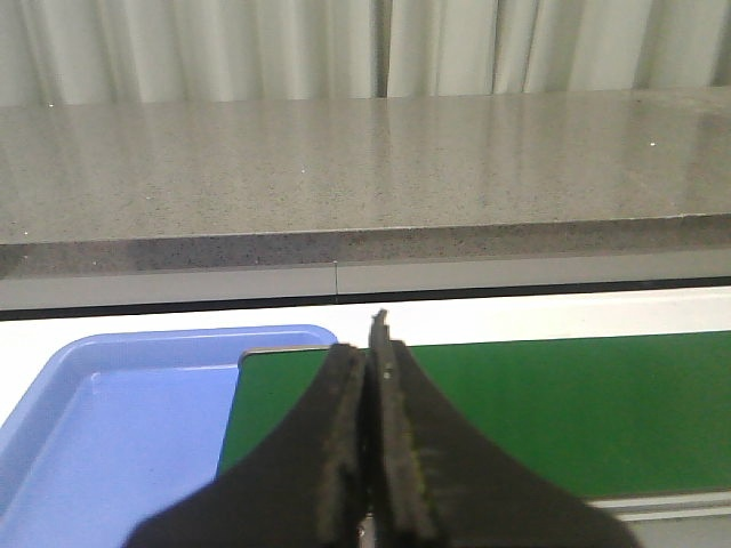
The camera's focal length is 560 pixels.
[INFO] depth reading for the spot at [286, 175]: 75.3 centimeters
[INFO] which nearer the spot at [476, 440] or the spot at [392, 325]: the spot at [476, 440]
[INFO] the spot at [318, 259] camera range: 61.0 centimeters
[INFO] camera depth of the spot at [171, 470]: 43.2 centimeters
[INFO] closest between the spot at [416, 330] and the spot at [179, 81]: the spot at [416, 330]
[INFO] true distance the spot at [171, 470] to the spot at [179, 81]: 93.9 centimeters
[INFO] the spot at [318, 259] distance from the spot at [416, 330]: 13.1 centimeters
